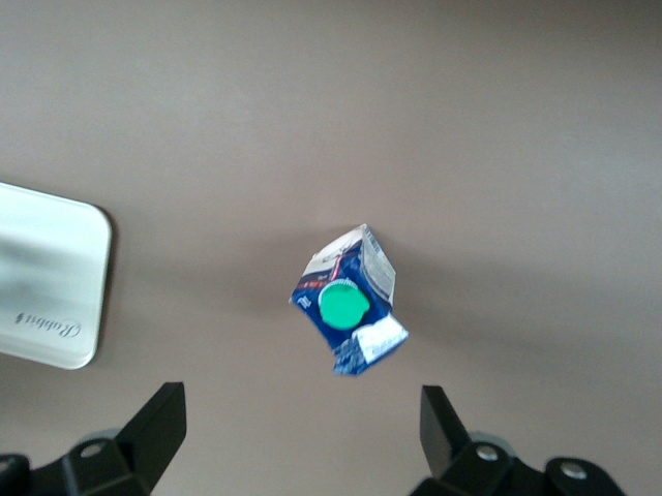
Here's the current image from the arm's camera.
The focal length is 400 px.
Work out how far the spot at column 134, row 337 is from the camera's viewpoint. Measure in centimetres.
51.8 centimetres
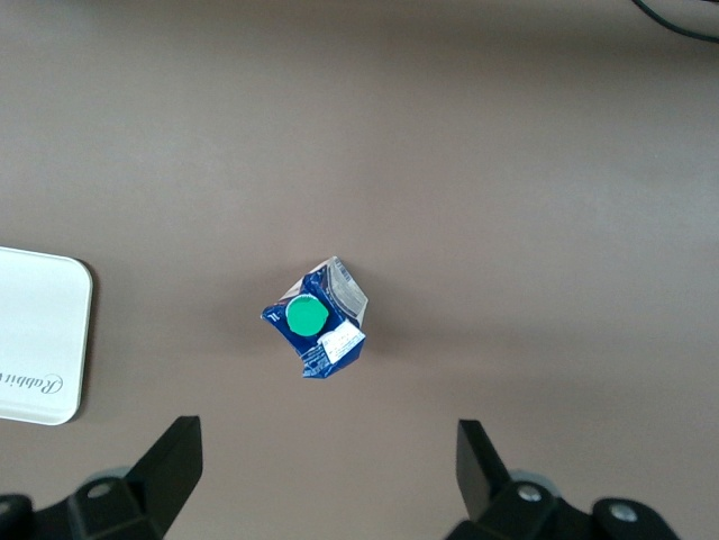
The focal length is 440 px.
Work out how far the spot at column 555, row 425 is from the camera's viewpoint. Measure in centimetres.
56.5 centimetres
